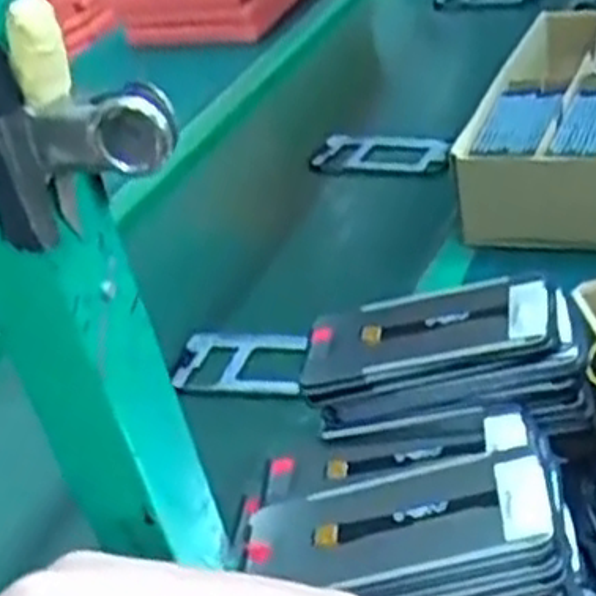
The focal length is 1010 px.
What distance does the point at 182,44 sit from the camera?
1.549 m

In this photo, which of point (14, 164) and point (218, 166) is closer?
point (14, 164)

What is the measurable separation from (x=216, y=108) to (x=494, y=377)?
94.0cm

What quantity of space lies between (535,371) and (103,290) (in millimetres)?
287

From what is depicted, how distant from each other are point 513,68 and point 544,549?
0.851 meters

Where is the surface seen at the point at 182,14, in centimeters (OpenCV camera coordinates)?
(-16.2, -40.0, 150.4)

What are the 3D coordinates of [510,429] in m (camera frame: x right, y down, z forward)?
(0.124, 0.077, 0.580)

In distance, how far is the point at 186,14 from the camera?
150.5cm

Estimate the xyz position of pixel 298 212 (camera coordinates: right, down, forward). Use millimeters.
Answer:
(3, -127, 1543)

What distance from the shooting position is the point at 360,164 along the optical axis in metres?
1.093

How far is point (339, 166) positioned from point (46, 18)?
793 millimetres

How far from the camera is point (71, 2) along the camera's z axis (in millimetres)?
2624

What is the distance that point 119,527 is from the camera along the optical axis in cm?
44.5

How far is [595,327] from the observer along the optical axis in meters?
0.633

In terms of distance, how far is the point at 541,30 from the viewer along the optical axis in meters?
1.122

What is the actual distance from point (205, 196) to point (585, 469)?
0.998 metres

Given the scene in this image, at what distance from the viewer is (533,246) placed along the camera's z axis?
0.876m

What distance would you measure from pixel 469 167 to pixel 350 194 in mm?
317

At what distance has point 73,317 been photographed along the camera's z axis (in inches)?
15.12
